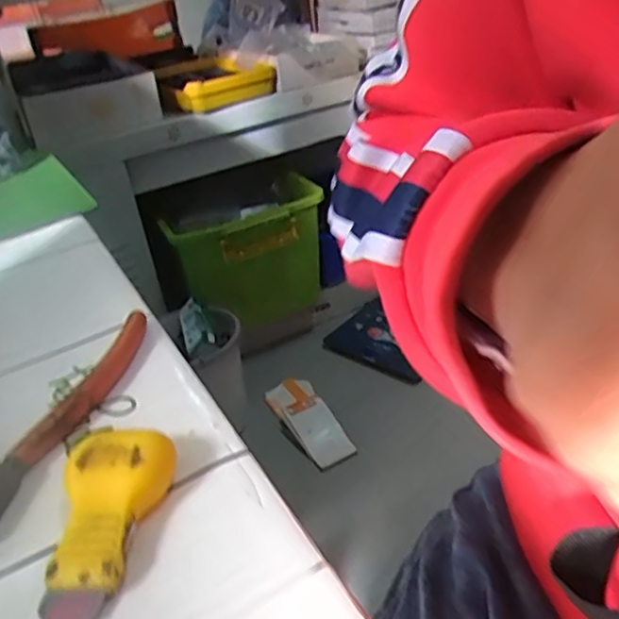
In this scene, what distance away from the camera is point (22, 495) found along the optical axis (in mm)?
224

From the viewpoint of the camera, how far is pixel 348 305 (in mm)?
1561

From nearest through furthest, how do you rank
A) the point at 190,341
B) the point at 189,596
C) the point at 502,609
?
the point at 189,596 → the point at 502,609 → the point at 190,341

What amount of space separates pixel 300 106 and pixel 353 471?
75.0 cm

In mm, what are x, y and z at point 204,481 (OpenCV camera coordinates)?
(-38, 62, 221)

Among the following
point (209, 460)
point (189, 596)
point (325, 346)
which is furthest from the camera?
point (325, 346)

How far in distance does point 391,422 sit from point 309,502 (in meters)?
0.247

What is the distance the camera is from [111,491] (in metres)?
0.203

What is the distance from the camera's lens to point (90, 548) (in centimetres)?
19.1

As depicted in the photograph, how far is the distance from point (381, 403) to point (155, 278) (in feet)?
1.789

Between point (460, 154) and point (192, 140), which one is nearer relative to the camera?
point (460, 154)

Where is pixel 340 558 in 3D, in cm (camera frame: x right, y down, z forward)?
(4.9, 39.9, 99.0)

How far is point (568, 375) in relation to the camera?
7.6cm

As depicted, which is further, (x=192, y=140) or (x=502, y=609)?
(x=192, y=140)

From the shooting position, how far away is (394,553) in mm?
983

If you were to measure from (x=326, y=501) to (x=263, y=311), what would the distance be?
46.8cm

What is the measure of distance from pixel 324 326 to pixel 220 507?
4.402ft

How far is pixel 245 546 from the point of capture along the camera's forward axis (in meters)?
0.198

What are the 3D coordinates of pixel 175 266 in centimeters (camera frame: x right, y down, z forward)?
(-28.6, -9.2, 132.4)

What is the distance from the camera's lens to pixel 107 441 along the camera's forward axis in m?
0.218

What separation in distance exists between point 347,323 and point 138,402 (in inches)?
50.52

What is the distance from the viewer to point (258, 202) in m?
1.379

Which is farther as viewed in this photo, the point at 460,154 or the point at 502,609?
the point at 502,609
